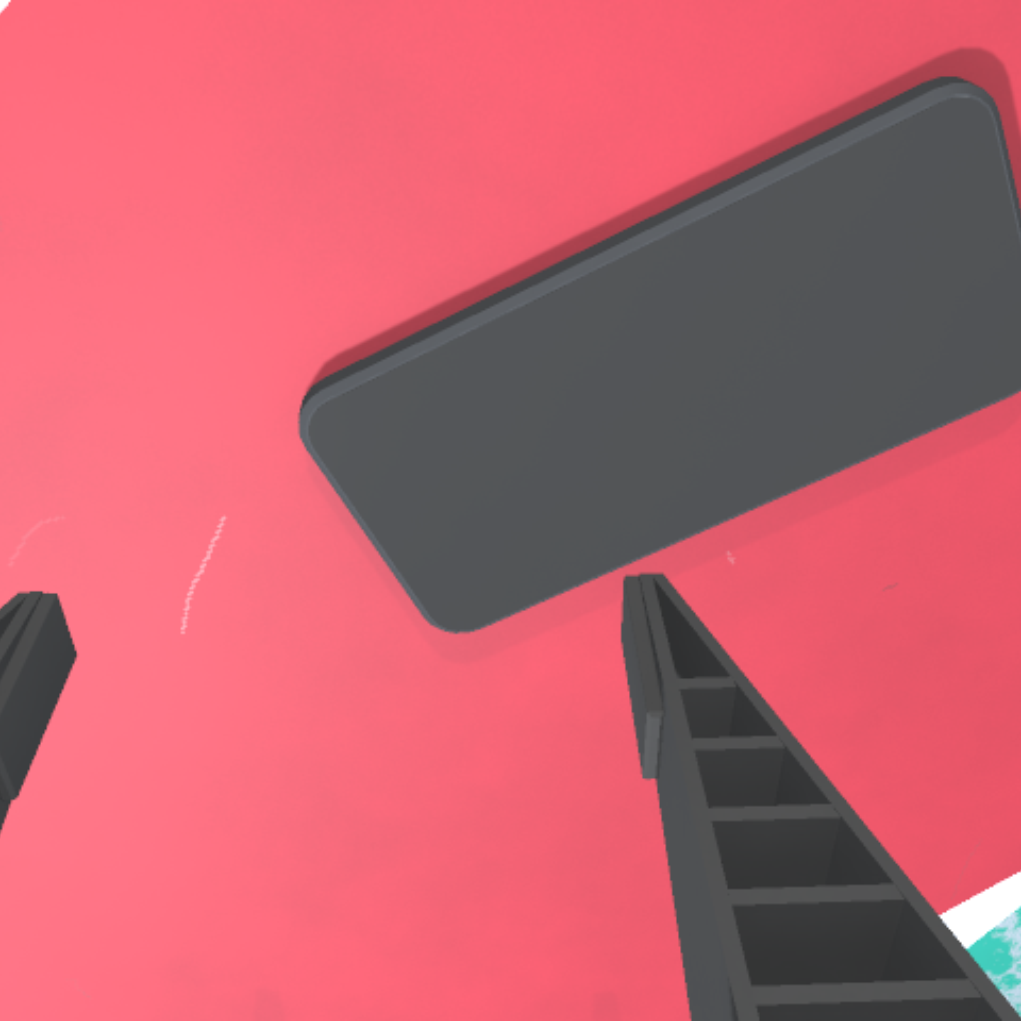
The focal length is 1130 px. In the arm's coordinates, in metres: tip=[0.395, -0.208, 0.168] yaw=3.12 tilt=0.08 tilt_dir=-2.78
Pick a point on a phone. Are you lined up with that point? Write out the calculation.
Phone: pixel (694, 362)
Where the gripper would land: (357, 310)
Offset right in the picture ≈ 0.066 m
Offset up in the picture ≈ -0.012 m
Picture right, in the arm's axes = (cos(yaw), sin(yaw)) = (cos(3.12), sin(3.12)) = (-1.000, 0.022)
Picture up, in the arm's axes = (-sin(yaw), cos(yaw)) = (-0.022, -1.000)
Move = offset right × picture right + offset up × picture up = 0.066 × (-1.000, 0.022) + (-0.012) × (-0.022, -1.000) = (-0.066, 0.013) m
Target = tip + move = (0.395, -0.208) + (-0.066, 0.013) = (0.329, -0.195) m
Distance to move = √((-0.066)² + 0.013²) = 0.067 m
Lined up (within 0.02 m)? 0.067 ≥ 0.02, so no
